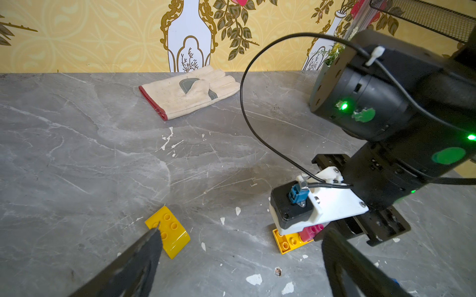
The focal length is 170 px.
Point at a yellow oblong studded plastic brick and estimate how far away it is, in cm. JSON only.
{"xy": [168, 235], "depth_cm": 22.2}
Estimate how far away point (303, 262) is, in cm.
25.4
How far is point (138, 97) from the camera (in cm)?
40.1
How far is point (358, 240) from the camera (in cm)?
29.2
